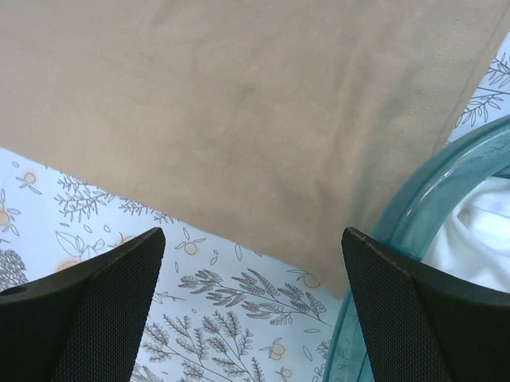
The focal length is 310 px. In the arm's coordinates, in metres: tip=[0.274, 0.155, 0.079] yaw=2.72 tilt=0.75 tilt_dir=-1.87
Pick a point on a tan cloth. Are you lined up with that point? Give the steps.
Tan cloth: at (268, 122)
Spot straight below the gripper: (264, 210)
Gap right in the image ≈ 0.002 m
Gap up in the image ≈ 0.058 m
Image right, in the arm's axes = (cos(yaw), sin(yaw)) = (cos(2.72), sin(2.72)) = (-0.912, 0.409)
Image up, in the arm's axes = (-sin(yaw), cos(yaw)) = (-0.409, -0.912)
Move = gap right * image right + gap up * image up = 0.002 * (-0.912, 0.409) + 0.058 * (-0.409, -0.912) = (-0.026, -0.052) m
New position = tip + move = (0.274, 0.155) + (-0.026, -0.052) = (0.248, 0.103) m
Length of the move = sqrt((-0.026)^2 + (-0.052)^2) = 0.058 m
Lined up (within 0.02 m)? 0.058 >= 0.02, so no
